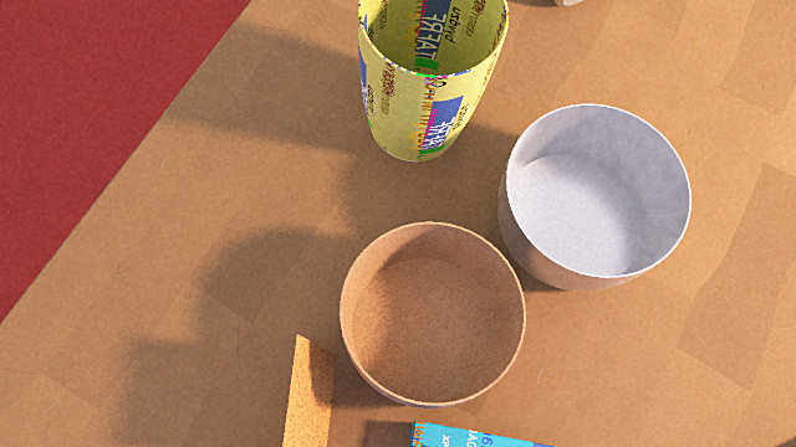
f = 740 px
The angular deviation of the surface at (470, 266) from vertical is 12°.
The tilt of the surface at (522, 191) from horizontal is 0°.
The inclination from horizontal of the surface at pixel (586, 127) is 85°.
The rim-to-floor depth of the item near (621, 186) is 0.059 m.
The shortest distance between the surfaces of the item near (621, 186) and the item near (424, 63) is 0.034 m.
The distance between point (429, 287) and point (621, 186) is 0.154 m.
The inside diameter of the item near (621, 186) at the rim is 0.112 m.
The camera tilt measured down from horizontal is 71°.
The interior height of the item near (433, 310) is 0.053 m.
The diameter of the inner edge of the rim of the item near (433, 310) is 0.105 m.
